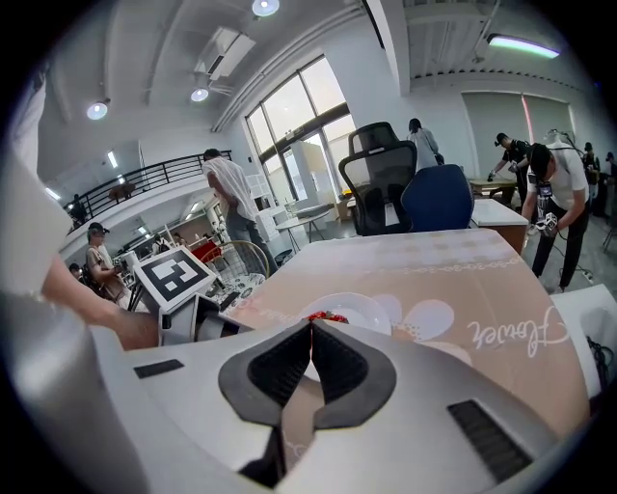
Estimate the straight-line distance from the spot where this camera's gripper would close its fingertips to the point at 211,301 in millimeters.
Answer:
85

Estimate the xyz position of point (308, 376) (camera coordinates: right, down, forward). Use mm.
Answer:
(-5, 168, 151)

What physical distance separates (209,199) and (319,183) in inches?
196.46

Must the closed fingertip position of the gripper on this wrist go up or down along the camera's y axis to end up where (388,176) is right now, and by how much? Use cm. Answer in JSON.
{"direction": "up", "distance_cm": 52.7}

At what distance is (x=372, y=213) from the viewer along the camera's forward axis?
1.020 m

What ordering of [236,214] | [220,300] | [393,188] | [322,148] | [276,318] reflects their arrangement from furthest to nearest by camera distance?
1. [322,148]
2. [236,214]
3. [393,188]
4. [220,300]
5. [276,318]

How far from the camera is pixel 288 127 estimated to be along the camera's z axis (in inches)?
145.02

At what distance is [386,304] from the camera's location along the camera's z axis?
0.216 metres

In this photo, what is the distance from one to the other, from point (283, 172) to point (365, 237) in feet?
15.870

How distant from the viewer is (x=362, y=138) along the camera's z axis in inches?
28.88

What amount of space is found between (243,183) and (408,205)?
55.59 inches

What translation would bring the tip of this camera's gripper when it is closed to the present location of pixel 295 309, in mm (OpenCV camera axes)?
(-26, 72, 174)

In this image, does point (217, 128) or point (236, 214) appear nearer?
point (236, 214)

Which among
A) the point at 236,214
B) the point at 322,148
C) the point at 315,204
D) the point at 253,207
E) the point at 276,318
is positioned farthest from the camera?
the point at 322,148

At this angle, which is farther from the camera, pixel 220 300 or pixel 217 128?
pixel 217 128

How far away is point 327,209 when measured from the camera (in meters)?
1.216

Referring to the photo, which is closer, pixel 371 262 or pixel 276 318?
pixel 276 318

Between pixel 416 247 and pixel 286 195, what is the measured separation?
503.8 centimetres

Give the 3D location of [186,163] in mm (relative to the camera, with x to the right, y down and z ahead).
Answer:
(-4194, -2829, 3548)

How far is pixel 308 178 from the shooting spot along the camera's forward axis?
9.316ft

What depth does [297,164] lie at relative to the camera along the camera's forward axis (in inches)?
109.47

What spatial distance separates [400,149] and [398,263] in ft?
2.696

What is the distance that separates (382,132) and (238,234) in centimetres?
132.7

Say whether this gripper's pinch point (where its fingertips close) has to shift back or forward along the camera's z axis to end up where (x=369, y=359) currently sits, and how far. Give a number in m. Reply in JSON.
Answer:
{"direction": "back", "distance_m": 0.051}

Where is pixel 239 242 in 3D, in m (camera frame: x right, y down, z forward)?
(-0.643, -0.045, 1.214)

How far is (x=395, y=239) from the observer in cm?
39.0

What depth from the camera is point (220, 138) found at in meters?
4.400
